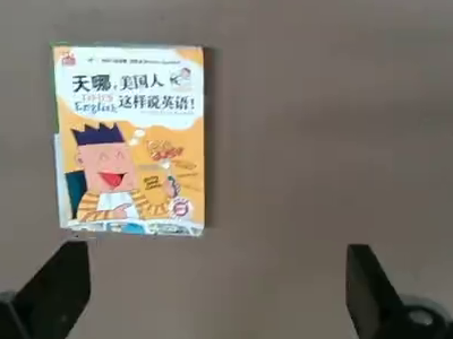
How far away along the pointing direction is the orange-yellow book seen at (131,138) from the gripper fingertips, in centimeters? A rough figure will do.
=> Roughly 37 centimeters ahead of the tips.
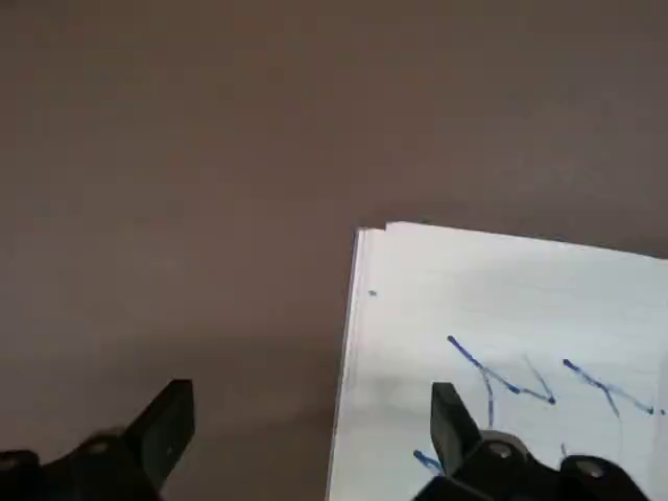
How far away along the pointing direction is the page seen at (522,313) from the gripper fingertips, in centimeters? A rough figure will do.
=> Roughly 5 centimeters ahead of the tips.
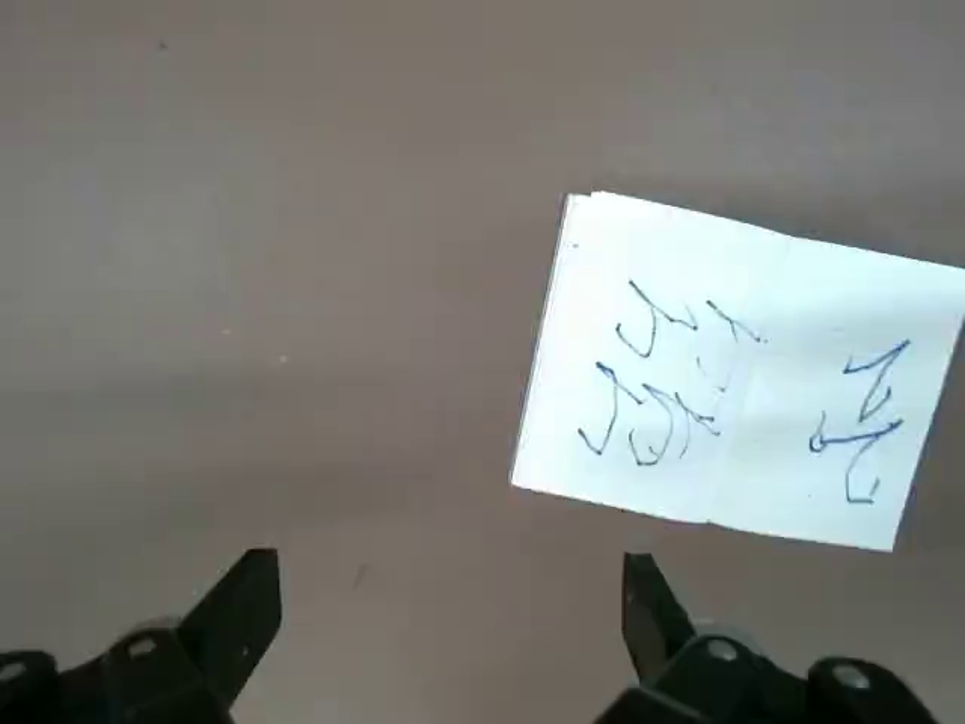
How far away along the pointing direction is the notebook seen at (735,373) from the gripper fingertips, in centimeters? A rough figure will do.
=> Roughly 26 centimeters ahead of the tips.
